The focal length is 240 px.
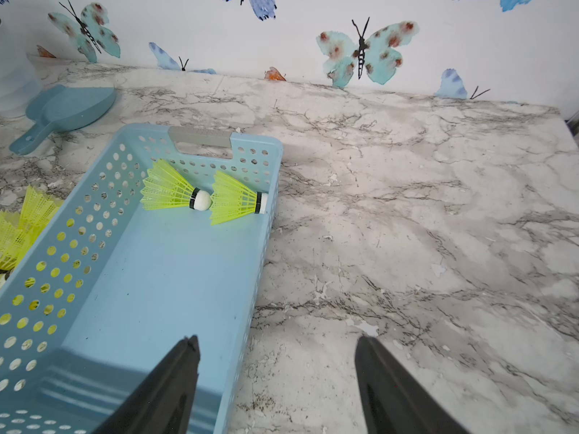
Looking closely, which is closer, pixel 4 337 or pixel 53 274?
pixel 4 337

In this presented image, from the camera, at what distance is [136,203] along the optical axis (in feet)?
1.042

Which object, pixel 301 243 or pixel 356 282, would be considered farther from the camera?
pixel 301 243

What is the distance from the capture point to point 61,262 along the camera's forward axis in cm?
22.5

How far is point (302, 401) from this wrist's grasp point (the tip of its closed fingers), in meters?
0.170

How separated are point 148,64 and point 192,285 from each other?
0.487m

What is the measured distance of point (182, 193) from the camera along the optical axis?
30.2cm

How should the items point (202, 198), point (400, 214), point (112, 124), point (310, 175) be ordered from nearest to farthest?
point (202, 198) → point (400, 214) → point (310, 175) → point (112, 124)

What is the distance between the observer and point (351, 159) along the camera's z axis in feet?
1.234

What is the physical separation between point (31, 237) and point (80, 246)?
0.249ft

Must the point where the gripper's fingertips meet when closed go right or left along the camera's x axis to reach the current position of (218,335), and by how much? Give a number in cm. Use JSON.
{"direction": "left", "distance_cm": 6.8}

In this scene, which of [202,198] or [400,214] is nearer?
[202,198]

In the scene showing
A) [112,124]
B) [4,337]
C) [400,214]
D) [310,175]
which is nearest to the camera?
[4,337]

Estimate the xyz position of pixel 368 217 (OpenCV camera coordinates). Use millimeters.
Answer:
(101, 0, 326)

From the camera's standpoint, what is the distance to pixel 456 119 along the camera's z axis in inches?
16.66

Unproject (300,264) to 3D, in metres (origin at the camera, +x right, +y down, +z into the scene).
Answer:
(0.012, 0.052, 0.290)

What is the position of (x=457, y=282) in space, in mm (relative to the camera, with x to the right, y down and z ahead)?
(185, 68, 286)

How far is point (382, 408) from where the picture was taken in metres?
0.086

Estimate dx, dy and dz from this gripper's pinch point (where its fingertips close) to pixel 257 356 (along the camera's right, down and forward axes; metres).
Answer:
(-0.026, 0.080, 0.146)

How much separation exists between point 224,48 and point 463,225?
479 mm

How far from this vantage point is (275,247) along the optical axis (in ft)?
0.984

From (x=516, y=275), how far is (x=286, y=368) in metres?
0.271

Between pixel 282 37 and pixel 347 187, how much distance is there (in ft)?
0.928

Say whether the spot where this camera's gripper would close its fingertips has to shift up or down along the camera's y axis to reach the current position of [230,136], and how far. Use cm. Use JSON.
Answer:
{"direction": "up", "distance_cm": 13.8}

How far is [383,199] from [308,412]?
24.7 cm

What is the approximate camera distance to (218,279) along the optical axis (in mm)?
276

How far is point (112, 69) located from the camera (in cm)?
49.9
